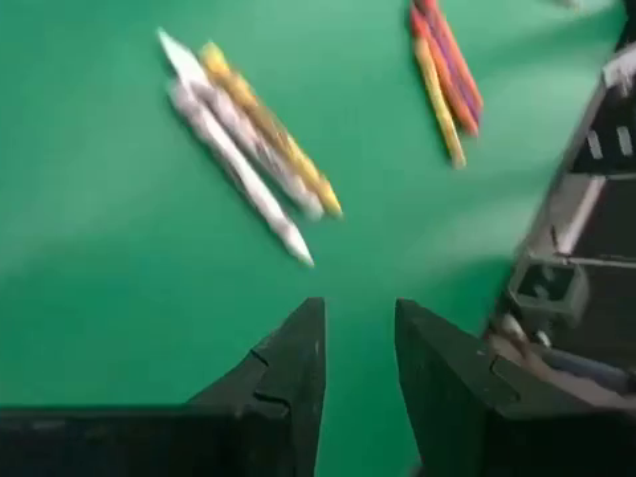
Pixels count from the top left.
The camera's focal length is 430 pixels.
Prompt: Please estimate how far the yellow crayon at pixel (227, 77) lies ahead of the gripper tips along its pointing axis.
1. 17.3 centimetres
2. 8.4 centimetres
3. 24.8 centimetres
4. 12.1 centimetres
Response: 2. 8.4 centimetres

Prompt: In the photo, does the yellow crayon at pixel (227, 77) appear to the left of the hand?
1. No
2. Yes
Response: 2. Yes

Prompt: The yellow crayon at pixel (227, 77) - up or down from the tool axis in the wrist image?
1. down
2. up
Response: 2. up

